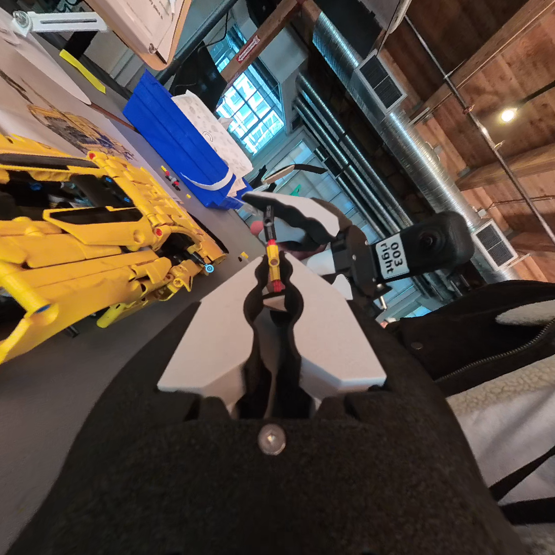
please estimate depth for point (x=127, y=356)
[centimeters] 15.3 centimetres.
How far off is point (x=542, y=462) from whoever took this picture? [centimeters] 19.4 centimetres.
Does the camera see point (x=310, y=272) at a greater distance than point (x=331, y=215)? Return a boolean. False
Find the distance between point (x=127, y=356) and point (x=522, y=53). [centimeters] 386.4 centimetres.
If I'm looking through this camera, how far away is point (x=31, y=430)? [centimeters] 9.7 centimetres.
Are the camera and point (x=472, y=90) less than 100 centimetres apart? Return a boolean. False
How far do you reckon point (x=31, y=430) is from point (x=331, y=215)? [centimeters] 22.5 centimetres.
